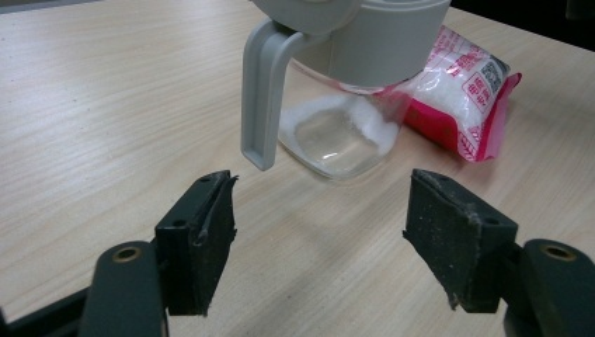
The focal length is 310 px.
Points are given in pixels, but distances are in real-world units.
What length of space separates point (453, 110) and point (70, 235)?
0.235 meters

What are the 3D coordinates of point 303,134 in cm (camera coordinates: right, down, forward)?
(0.4, -2.5, 22.1)

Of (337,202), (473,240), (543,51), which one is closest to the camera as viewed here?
(473,240)

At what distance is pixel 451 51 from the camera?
23.2 centimetres

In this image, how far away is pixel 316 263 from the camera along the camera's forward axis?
15.3cm

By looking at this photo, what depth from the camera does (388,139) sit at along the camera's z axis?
0.197 m

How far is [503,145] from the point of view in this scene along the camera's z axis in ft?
0.793

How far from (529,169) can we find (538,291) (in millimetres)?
214

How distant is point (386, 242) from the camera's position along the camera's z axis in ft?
0.543

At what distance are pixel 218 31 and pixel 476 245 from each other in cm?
35.5

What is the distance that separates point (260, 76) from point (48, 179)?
140 mm

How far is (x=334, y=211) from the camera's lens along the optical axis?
177 mm

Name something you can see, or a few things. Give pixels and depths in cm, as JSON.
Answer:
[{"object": "grey handle", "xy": [258, 98], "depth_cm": 14.1}]

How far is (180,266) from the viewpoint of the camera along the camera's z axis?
2.69 inches

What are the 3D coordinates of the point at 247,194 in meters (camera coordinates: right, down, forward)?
(-0.030, 0.015, 0.180)

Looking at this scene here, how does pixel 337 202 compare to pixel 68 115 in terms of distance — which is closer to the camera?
pixel 337 202

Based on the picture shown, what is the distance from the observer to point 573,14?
0.241 metres

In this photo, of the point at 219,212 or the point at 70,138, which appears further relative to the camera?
the point at 70,138
